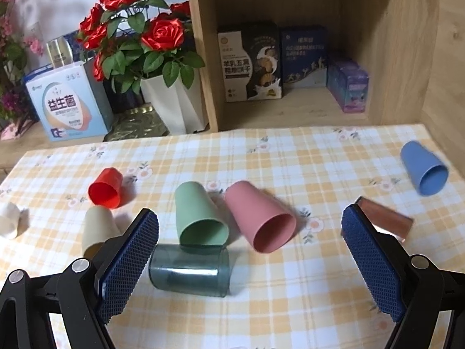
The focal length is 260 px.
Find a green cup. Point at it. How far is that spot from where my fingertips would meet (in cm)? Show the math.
Where the fingertips would meet: pixel (249, 215), depth ≈ 12.9 cm
Green cup: pixel (199, 215), depth ≈ 32.7 cm
Forward = object depth − fingertip depth = 32.7 − 12.9 = 19.8 cm
Right of the fingertips ≈ -6.5 cm
Down from the fingertips ≈ 5.7 cm
Straight-line distance = √(forward² + right² + down²) = √(19.8² + (-6.5)² + 5.7²) = 21.6 cm
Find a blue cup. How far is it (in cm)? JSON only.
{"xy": [424, 168], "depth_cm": 37.7}
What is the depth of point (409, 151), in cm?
43.3
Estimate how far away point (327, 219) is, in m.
0.386
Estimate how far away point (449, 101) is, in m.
0.449
